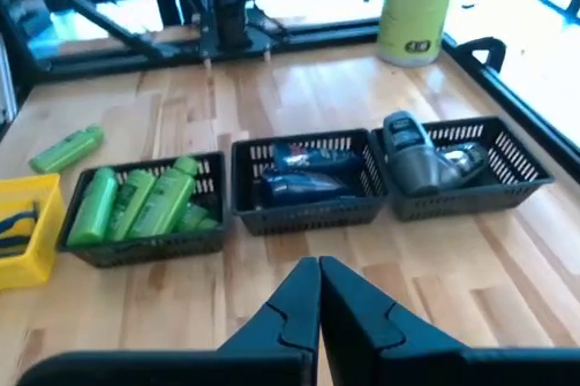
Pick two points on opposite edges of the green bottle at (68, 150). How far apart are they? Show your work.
Physical size ≈ 9.7 cm
Opposite edges: (35, 171), (103, 130)
Size in pixels = sqrt((103 - 35)^2 + (171 - 130)^2) = 79 px
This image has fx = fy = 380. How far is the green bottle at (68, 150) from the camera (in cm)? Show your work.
Distance from the camera = focal length * physical size / size in pixels = 380 * 9.7 / 79 = 46.7 cm
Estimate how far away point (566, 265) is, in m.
0.348
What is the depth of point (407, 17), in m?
0.563
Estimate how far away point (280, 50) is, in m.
0.669
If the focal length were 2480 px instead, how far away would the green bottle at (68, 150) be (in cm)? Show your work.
Distance from the camera = focal length * physical size / size in pixels = 2480 * 9.7 / 79 = 304.5 cm
